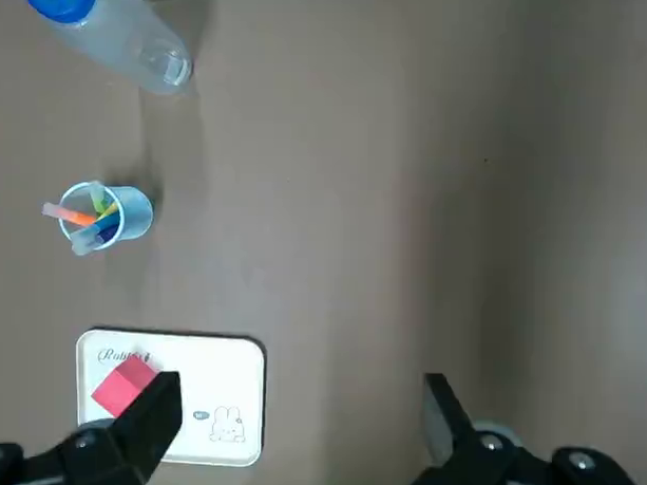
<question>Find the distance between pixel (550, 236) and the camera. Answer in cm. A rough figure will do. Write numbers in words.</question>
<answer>Sixty-two centimetres</answer>
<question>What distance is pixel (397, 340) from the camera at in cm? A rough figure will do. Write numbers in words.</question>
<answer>Sixty-five centimetres</answer>
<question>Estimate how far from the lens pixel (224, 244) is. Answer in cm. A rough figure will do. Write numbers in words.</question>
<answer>Sixty-four centimetres</answer>
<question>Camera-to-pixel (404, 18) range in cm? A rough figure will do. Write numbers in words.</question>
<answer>Sixty centimetres</answer>
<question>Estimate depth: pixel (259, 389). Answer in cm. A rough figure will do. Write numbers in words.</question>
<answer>Sixty-six centimetres</answer>
